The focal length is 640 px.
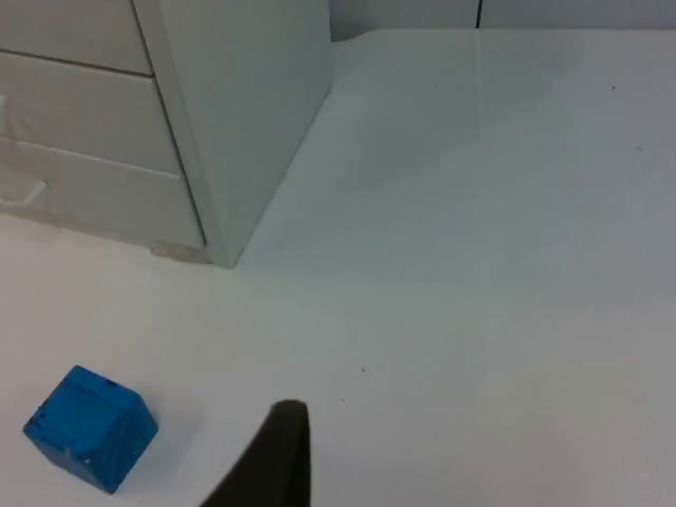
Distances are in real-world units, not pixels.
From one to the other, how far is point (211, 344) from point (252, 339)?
3.0 cm

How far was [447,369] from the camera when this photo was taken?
453 millimetres

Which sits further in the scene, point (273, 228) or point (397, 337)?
point (273, 228)

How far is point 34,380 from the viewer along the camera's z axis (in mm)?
459

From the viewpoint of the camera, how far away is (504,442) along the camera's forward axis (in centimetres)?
41.6

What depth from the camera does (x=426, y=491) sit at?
39.8 centimetres

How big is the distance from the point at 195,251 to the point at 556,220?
0.30 meters

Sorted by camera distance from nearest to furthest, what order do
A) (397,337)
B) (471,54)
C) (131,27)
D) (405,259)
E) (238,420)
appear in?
1. (131,27)
2. (238,420)
3. (397,337)
4. (405,259)
5. (471,54)

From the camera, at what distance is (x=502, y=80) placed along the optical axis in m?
0.68

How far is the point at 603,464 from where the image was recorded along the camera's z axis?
1.328 feet

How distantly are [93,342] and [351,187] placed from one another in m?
0.25

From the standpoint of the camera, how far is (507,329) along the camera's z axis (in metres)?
0.47

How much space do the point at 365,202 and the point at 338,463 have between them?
0.792 feet

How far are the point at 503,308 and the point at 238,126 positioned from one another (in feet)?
0.79

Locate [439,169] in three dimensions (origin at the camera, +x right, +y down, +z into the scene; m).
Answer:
(0.095, -0.094, 0.591)

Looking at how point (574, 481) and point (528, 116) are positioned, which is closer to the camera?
point (574, 481)

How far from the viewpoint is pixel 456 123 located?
2.083 feet

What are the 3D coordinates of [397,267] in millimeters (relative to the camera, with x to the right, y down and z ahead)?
(49, -4, 515)

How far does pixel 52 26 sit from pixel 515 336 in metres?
0.36

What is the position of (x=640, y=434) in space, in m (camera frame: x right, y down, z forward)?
(0.195, 0.104, 0.417)

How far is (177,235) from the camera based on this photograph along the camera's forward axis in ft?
1.61

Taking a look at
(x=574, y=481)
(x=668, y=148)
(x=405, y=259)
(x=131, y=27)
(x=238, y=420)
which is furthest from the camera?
(x=668, y=148)

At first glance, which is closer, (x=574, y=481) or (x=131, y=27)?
(x=131, y=27)
